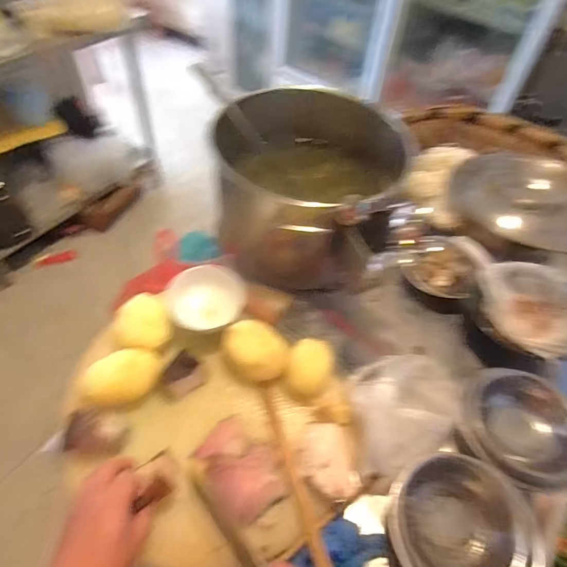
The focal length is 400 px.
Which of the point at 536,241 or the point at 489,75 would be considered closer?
the point at 536,241

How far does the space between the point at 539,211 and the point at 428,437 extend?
600mm

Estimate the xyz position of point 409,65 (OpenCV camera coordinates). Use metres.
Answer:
(0.568, -0.983, 1.813)

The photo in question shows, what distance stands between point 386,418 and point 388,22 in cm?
182.0

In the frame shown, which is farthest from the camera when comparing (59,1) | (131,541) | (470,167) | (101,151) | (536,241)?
(101,151)

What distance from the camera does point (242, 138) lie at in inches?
29.13

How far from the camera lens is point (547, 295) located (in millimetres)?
701

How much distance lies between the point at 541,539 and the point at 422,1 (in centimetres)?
185.6

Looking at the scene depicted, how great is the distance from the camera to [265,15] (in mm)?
2159

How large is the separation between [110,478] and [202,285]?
0.287 meters

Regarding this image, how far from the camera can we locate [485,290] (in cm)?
69.3

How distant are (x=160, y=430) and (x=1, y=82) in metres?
1.489

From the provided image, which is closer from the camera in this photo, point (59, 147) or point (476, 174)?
point (476, 174)

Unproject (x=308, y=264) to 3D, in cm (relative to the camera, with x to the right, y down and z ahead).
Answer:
(4.6, -3.5, 72.5)

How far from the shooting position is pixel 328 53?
222.3cm

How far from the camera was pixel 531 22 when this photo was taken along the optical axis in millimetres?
1447

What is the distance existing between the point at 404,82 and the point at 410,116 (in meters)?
0.921

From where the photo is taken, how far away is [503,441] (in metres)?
0.615

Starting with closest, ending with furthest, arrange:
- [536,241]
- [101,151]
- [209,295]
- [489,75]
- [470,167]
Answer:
1. [209,295]
2. [536,241]
3. [470,167]
4. [489,75]
5. [101,151]

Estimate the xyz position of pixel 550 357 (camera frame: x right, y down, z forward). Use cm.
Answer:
(41.0, 11.4, 61.6)

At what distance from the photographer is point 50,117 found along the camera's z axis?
1.594 metres

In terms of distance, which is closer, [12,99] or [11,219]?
[12,99]

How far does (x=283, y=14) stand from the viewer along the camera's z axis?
2.140 metres
